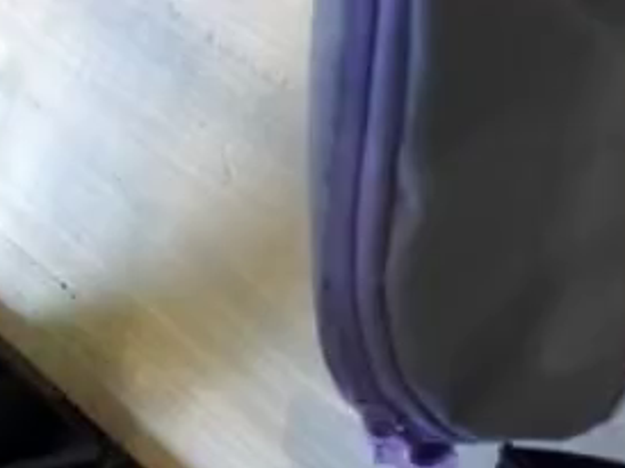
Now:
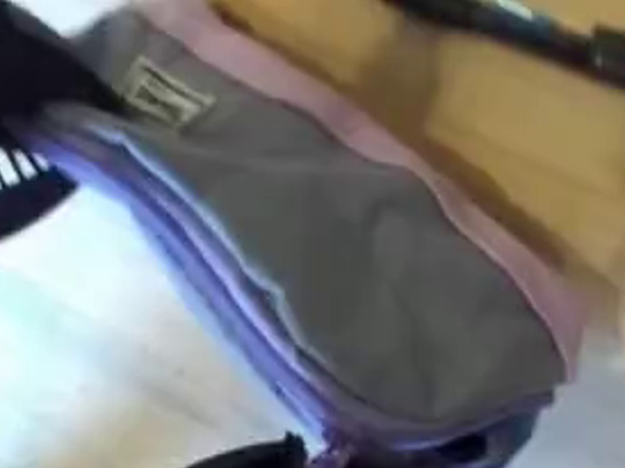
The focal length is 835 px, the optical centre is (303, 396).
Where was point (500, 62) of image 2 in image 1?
out of view
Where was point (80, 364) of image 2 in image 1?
[225, 130]
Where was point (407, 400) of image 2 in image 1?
moved
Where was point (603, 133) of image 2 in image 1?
out of view
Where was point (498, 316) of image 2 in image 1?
moved
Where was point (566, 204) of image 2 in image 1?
out of view
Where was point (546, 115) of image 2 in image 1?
out of view
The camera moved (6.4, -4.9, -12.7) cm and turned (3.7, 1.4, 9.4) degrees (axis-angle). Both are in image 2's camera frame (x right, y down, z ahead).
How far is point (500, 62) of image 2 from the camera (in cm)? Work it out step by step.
In image 1: out of view, so can't triangulate
Depth by eye ≈ 29.5 cm
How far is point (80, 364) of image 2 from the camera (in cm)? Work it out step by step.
In image 1: (225, 130)
Lens distortion: small
Without the rotation = (225, 130) rotated by (-3.7, -1.4, -9.4) degrees = (169, 205)
Shift in y = 205 − 364 = -159 px
Pixels from centre = 205 − 396 = -191 px
Depth = (focal length × move down − pixels from centre × move ahead) / shift = (835 × (-4.9) − (-191) × (-12.7)) / (-159) = (-4091.5 − 2425.7) / (-159) = -6517.2 / (-159) = 41.0 cm
